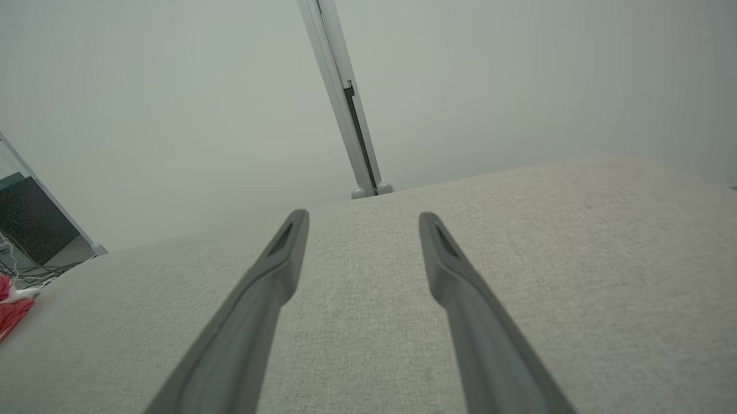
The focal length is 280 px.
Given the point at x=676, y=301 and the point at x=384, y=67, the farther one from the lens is the point at x=384, y=67.
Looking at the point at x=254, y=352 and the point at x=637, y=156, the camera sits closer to the point at x=254, y=352.
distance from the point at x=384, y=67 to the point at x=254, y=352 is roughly sixty-four centimetres
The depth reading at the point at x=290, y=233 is nine centimetres.
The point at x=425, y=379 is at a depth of nineteen centimetres.
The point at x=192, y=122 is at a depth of seventy centimetres.
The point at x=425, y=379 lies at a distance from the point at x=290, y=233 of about fifteen centimetres.
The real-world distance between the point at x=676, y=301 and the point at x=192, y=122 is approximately eighty-seven centimetres.
